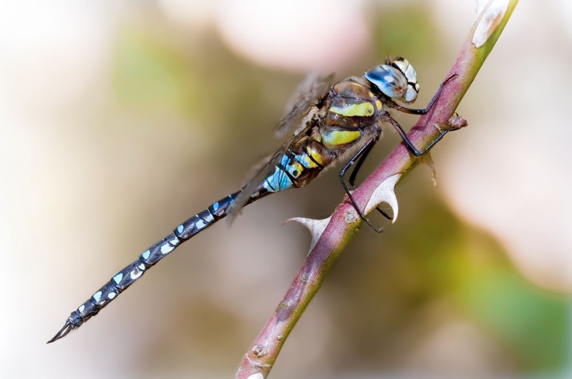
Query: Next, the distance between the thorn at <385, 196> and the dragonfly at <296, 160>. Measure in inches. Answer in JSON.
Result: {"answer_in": 1.2}
